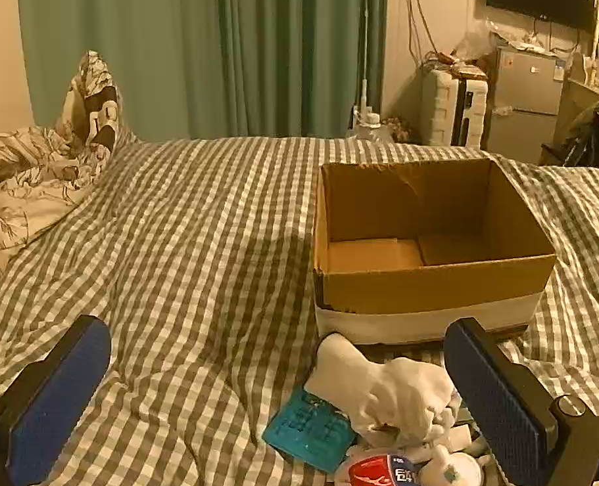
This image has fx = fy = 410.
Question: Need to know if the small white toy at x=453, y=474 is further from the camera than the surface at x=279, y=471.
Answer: no

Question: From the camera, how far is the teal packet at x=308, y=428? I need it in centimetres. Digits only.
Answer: 31.3

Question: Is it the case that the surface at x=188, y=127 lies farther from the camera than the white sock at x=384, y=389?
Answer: yes

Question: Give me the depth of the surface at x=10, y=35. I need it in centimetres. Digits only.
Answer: 57.8

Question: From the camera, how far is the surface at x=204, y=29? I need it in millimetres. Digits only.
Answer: 1773

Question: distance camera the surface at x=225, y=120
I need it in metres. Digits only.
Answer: 2.352

